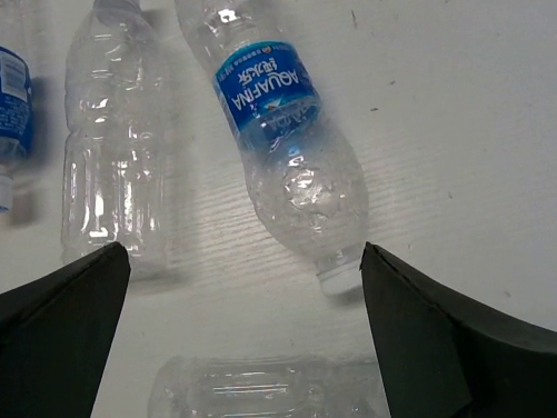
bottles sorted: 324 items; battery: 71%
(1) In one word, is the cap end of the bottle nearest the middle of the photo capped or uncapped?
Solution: Capped
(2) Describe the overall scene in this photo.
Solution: Several clear plastic bottles lie on a pale, whitish surface, some with blue labels and some without. Two dark gripper fingers reach in from the lower left and lower right.
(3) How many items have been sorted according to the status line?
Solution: 324 items have been sorted.
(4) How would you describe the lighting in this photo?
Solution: Dim and slightly uneven
(5) tool tip to the Aquafina bottle at pixel (282, 139), distance please
No need to be exact.
Solution: 10 cm
